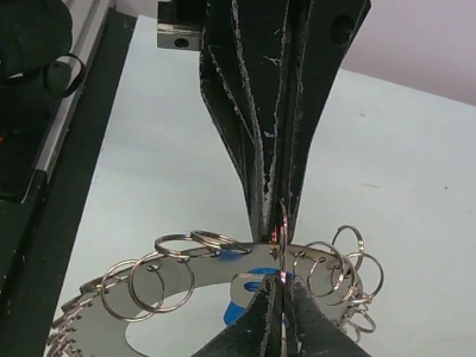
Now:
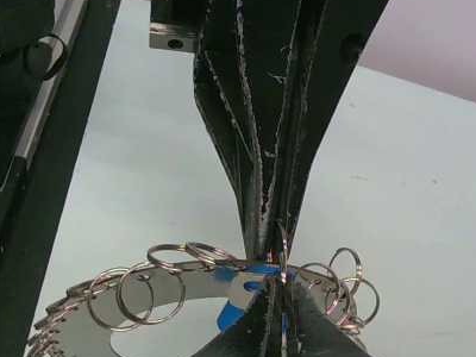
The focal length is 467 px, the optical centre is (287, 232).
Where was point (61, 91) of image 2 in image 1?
[79, 107]
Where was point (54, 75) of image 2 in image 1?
[72, 92]
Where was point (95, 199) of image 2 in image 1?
[111, 209]
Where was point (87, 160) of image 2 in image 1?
[104, 172]
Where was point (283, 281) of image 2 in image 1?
on the gripper
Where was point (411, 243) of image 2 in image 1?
[422, 248]
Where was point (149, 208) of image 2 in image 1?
[163, 217]
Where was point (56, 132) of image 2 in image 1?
[74, 146]
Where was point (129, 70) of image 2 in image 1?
[143, 86]
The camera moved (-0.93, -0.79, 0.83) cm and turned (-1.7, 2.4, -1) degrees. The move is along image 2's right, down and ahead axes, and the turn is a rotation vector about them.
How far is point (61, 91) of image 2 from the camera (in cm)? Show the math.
Same point in image 1: (79, 107)
Lens distortion: small
With the camera's turn undone = (79, 107) rotated by (1.7, -2.4, 1) degrees = (56, 85)
Parallax in y = 85 - 91 = -6 px, too small to triangulate
Depth by eye ≈ 48.6 cm
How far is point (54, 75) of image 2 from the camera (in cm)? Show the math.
Same point in image 1: (72, 92)
Lens distortion: small
With the camera's turn undone = (72, 92) rotated by (1.7, -2.4, 1) degrees = (48, 70)
Parallax in x = 48 - 54 = -6 px, too small to triangulate
Depth by eye ≈ 47.6 cm
